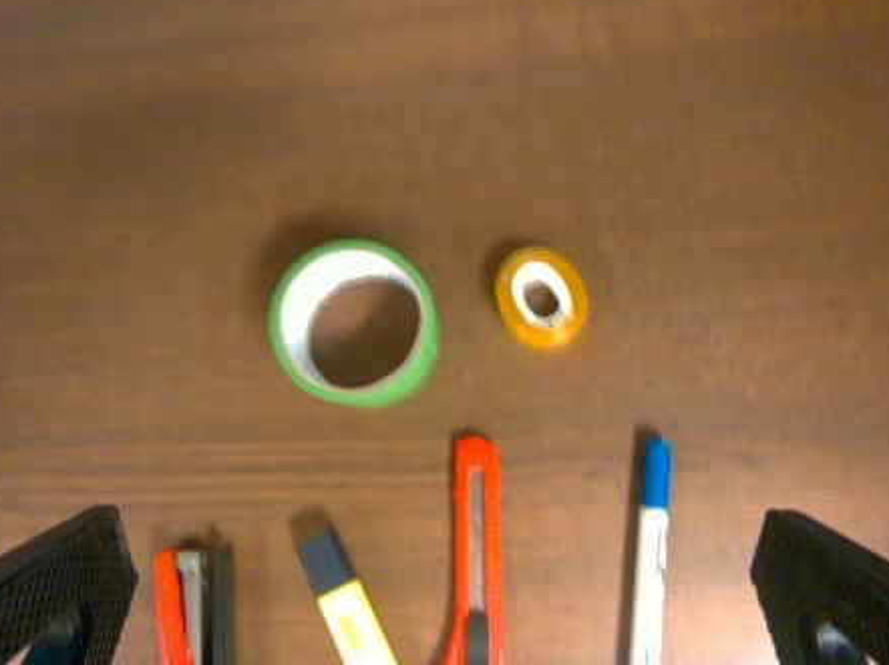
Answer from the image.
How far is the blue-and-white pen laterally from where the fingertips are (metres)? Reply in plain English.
My estimate is 0.111 m to the right.
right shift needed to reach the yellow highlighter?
No.
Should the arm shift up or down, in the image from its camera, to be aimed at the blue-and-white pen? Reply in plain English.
Move the hand down.
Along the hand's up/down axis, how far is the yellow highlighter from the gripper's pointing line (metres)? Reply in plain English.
Approximately 0.220 m down.
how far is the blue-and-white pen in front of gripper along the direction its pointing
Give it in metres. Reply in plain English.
Roughly 0.201 m.
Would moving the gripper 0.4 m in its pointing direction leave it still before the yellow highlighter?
No.
